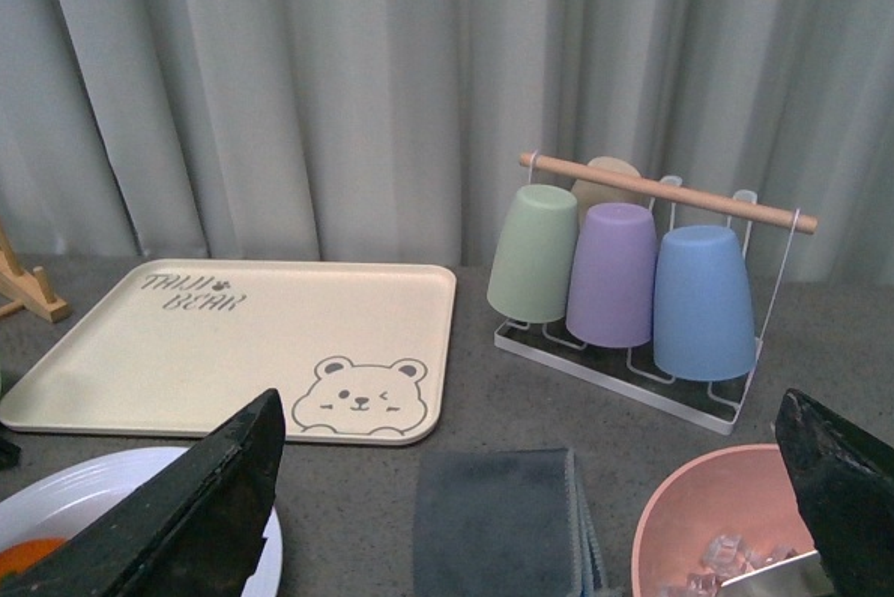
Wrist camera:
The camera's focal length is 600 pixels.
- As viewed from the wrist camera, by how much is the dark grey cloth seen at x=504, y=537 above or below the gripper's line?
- 290 millimeters down
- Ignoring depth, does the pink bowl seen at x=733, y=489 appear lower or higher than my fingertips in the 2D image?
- lower
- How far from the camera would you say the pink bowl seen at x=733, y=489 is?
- about 364 millimeters
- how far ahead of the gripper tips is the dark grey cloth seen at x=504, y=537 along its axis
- about 184 millimeters
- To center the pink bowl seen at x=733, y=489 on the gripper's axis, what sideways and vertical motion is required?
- 153 millimeters right, 229 millimeters down
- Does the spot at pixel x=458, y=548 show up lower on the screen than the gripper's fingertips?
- yes
